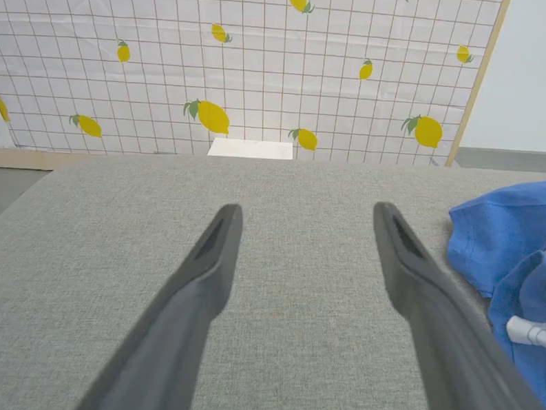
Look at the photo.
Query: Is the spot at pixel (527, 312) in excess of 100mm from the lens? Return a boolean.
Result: true
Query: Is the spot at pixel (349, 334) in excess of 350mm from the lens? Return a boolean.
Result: false
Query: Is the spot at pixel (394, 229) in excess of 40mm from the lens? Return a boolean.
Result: true
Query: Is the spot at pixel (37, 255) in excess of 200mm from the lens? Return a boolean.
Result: true
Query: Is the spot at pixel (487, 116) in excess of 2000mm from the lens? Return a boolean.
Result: false
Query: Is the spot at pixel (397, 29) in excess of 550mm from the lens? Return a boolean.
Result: true
